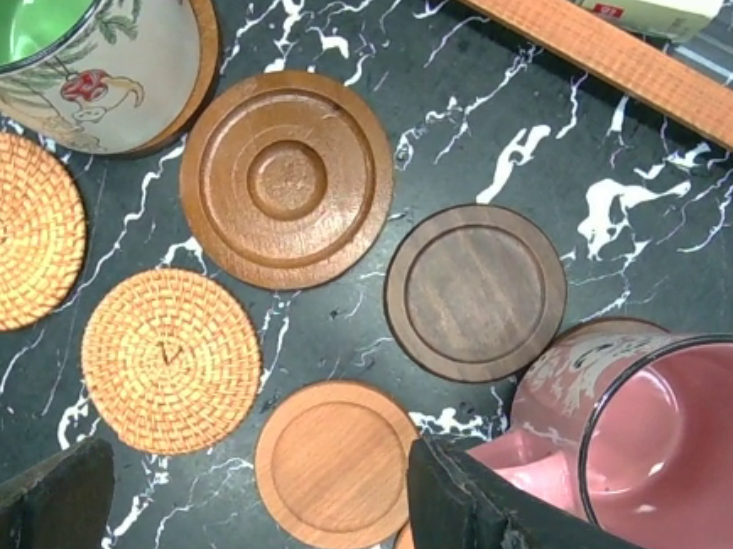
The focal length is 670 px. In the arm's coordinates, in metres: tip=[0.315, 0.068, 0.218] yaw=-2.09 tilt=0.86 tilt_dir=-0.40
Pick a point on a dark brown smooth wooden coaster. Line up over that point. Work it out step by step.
Dark brown smooth wooden coaster: pixel (475, 288)
Where the gripper would land: (320, 397)
Gap right in the picture ≈ 0.078 m
Gap up in the picture ≈ 0.056 m
Picture right, in the arm's axes = (cos(yaw), sin(yaw)) = (cos(-2.09), sin(-2.09)) = (-0.496, -0.868)
Picture up, in the arm's axes = (-sin(yaw), cos(yaw)) = (0.868, -0.496)
Move = gap right × picture right + gap up × picture up = 0.078 × (-0.496, -0.868) + 0.056 × (0.868, -0.496) = (0.010, -0.095) m
New position = tip + move = (0.315, 0.068) + (0.010, -0.095) = (0.325, -0.027) m
Length of the move = √(0.010² + (-0.095)²) = 0.096 m
Lined up before moving (within 0.02 m)? 0.096 ≥ 0.02, so no
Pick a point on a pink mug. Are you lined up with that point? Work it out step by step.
Pink mug: pixel (689, 443)
Where the gripper would land: (320, 397)
Gap right in the picture ≈ 0.176 m
Gap up in the picture ≈ -0.019 m
Picture right, in the arm's axes = (cos(yaw), sin(yaw)) = (cos(-2.09), sin(-2.09)) = (-0.496, -0.868)
Picture up, in the arm's axes = (-sin(yaw), cos(yaw)) = (0.868, -0.496)
Move = gap right × picture right + gap up × picture up = 0.176 × (-0.496, -0.868) + (-0.019) × (0.868, -0.496) = (-0.104, -0.143) m
New position = tip + move = (0.315, 0.068) + (-0.104, -0.143) = (0.211, -0.075) m
Length of the move = √((-0.104)² + (-0.143)²) = 0.177 m
Lined up (within 0.02 m)? 0.177 ≥ 0.02, so no
